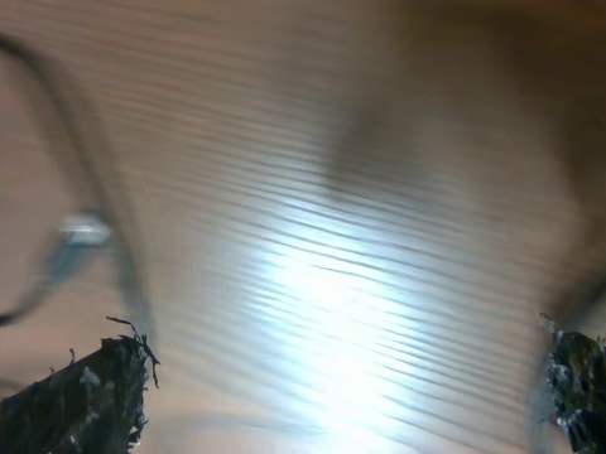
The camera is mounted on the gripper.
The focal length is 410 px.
Operator: Compute the depth of the surface at x=357, y=290 in camera coordinates. [mm] Number only.
Robot: 161
Operator: Which of the surface at x=538, y=78 and the surface at x=201, y=232 is at the greater distance from the camera?
Robot: surface at x=201, y=232
Operator: Is the surface at x=375, y=377 in excess of 300 millimeters from the lens? True or false?
Robot: false
Operator: Work out which of the surface at x=448, y=172 and the surface at x=162, y=64 is closer to the camera.
Robot: surface at x=448, y=172
Operator: So how far away from us is the surface at x=18, y=377 in this picture in mm? Number only.
Robot: 248
Operator: Now find how far the surface at x=538, y=78 is from the surface at x=357, y=290. [mm] Number only.
Robot: 97
